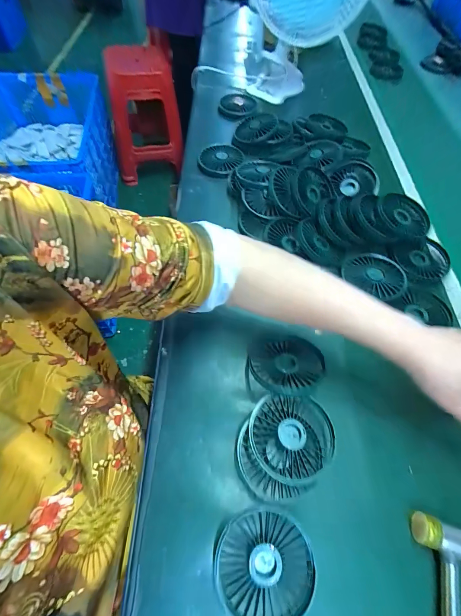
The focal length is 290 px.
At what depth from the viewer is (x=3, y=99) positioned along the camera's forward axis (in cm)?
114.1

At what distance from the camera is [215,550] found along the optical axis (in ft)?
0.870

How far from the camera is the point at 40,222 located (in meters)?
0.169

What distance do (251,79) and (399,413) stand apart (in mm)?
773

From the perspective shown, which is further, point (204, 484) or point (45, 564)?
point (204, 484)

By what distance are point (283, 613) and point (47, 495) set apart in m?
0.224

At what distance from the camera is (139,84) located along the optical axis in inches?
42.14

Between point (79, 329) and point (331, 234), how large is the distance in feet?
1.246

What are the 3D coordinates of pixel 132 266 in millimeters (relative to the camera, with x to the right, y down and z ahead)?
(-73, -31, 215)

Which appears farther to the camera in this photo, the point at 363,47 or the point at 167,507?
the point at 363,47

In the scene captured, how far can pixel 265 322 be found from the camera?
1.298 feet

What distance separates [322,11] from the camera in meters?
0.566

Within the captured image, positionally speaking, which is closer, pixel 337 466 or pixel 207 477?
pixel 207 477

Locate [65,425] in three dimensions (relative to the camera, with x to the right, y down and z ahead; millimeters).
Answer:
(-117, 83, 204)

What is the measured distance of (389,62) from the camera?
2.870ft

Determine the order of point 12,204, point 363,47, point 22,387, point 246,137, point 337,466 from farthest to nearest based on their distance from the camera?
point 363,47
point 246,137
point 337,466
point 22,387
point 12,204

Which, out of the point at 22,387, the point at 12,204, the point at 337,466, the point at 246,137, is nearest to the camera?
the point at 12,204

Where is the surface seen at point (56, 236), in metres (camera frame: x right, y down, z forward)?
(-0.105, -0.043, 0.174)

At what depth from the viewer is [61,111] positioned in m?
1.112

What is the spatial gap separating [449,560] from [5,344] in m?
0.397

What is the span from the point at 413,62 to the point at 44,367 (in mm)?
1242

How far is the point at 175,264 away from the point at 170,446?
0.645 feet

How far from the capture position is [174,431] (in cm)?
31.1
